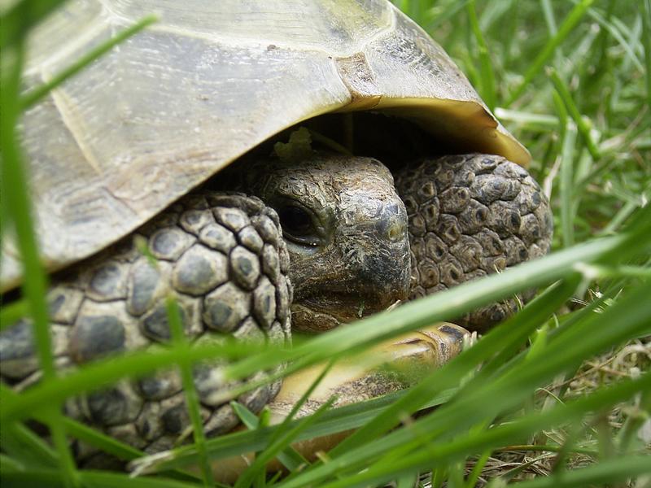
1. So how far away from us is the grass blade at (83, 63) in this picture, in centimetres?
about 12.3 cm
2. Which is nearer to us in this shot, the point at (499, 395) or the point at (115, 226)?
the point at (499, 395)
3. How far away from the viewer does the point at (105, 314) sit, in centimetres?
about 15.2 cm
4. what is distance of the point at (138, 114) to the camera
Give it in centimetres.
about 16.1 cm
